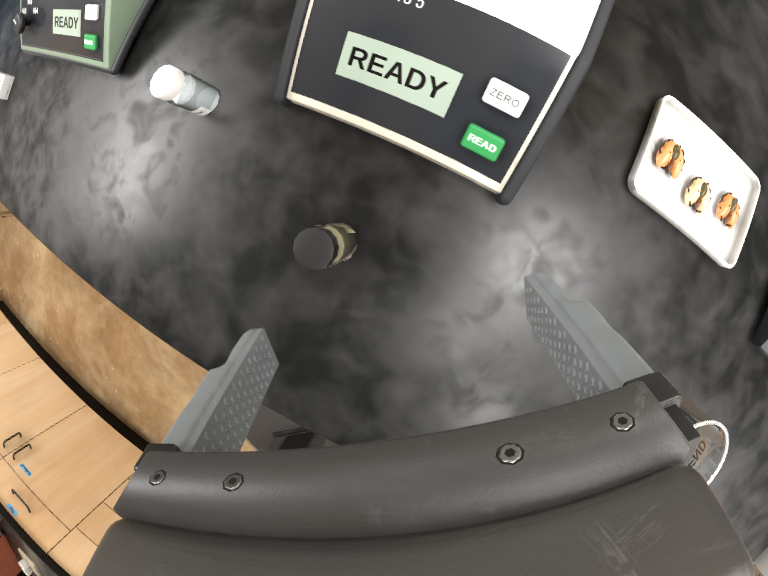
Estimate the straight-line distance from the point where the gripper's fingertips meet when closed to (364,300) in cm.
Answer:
12.1

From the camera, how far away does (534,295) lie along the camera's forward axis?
0.428 ft

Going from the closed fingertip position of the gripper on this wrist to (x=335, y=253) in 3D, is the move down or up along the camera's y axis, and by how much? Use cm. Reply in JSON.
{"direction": "up", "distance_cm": 3.4}

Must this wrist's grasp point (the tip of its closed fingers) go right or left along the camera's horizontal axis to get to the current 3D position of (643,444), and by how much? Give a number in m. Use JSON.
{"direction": "right", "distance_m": 0.037}

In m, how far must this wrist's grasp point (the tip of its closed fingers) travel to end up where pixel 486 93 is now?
0.139

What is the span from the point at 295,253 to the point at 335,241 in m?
0.024

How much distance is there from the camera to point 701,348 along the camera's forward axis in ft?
0.790

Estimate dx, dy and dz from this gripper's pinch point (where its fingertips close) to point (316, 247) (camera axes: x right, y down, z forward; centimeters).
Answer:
(-4.2, -3.8, 5.2)

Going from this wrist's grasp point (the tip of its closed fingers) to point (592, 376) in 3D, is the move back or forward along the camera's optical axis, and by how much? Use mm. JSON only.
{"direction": "back", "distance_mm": 67}

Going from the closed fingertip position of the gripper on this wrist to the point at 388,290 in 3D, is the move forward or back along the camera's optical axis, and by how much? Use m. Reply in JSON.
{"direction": "forward", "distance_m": 0.116}

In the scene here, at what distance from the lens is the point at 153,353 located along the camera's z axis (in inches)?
54.86

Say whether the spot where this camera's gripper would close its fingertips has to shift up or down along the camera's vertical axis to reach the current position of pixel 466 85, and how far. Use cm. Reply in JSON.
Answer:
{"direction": "up", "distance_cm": 13.2}

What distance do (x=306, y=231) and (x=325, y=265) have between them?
0.87 inches

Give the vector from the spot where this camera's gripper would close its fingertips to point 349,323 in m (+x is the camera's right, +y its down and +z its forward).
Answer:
(-0.030, 0.012, 0.125)

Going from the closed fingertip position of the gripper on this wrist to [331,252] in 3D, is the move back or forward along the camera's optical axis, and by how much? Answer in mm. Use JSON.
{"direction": "forward", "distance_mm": 51}

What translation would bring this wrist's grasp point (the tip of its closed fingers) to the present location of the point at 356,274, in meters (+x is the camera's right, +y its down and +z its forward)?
(-0.024, -0.025, 0.117)

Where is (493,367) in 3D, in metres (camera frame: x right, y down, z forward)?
(0.083, 0.061, 0.269)

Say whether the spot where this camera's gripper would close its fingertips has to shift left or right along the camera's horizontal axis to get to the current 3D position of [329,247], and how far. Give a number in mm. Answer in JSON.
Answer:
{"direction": "left", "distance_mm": 34}

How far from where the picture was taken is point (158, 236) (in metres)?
0.285

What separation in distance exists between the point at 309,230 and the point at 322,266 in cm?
2.2
